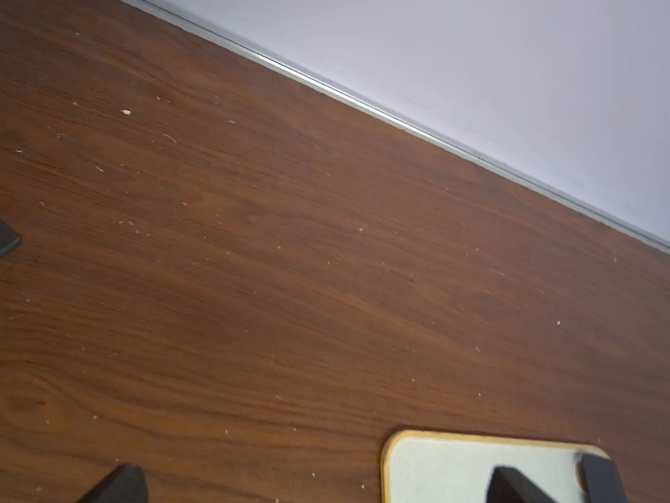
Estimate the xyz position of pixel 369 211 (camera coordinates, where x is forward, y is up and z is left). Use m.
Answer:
(0.366, 0.037, -0.034)

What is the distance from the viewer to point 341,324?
0.293 m

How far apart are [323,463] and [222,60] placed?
1.252 feet

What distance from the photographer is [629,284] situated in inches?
19.36

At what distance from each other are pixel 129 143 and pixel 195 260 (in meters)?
0.118

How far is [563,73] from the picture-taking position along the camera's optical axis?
41.9 centimetres

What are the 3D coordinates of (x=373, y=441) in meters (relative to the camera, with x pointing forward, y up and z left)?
(0.258, -0.134, -0.028)

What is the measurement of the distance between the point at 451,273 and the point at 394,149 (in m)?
0.156

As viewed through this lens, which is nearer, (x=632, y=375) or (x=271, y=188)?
(x=271, y=188)

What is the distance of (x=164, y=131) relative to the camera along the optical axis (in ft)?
1.028

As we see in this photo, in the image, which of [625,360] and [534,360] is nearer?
[534,360]

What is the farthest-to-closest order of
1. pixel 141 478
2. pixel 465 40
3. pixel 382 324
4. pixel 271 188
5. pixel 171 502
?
1. pixel 465 40
2. pixel 271 188
3. pixel 382 324
4. pixel 171 502
5. pixel 141 478

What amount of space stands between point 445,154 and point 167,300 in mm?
373

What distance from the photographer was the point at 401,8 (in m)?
0.381

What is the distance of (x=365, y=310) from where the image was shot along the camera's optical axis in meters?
0.308

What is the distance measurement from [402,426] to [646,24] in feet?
1.427

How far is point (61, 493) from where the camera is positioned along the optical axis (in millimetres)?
179

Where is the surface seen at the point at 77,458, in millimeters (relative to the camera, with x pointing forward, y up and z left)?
(188, -113, 150)

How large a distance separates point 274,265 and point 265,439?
125mm

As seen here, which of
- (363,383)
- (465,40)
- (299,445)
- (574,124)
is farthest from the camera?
(574,124)

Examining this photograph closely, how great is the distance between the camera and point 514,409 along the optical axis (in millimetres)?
321

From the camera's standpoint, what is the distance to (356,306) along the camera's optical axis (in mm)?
307

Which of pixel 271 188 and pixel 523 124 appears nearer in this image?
pixel 271 188
